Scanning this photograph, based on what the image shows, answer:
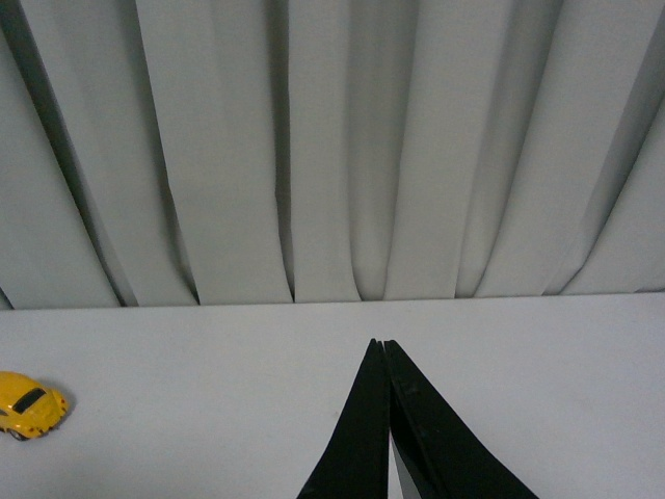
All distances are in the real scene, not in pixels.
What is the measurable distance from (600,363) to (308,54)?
46.2cm

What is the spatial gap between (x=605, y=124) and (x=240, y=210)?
384 mm

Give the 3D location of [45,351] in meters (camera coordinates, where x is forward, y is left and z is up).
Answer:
(0.491, 0.345, -0.117)

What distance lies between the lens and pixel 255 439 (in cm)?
39.6

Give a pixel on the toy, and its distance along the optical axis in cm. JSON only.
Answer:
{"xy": [29, 404], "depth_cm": 38.8}

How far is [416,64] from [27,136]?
0.39 m

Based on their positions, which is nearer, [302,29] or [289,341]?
[302,29]

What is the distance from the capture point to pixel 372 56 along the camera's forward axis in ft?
1.29

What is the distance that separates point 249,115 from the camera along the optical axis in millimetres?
394

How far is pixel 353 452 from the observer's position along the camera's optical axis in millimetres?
64

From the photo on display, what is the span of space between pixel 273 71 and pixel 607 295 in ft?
1.75

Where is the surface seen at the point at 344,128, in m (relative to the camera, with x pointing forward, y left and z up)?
(0.404, -0.011, 0.123)

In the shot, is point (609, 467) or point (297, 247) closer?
point (609, 467)

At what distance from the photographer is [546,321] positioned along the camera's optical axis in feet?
1.75

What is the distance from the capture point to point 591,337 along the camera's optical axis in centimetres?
50.9

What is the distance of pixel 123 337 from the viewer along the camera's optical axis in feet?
1.68

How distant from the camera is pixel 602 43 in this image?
14.24 inches
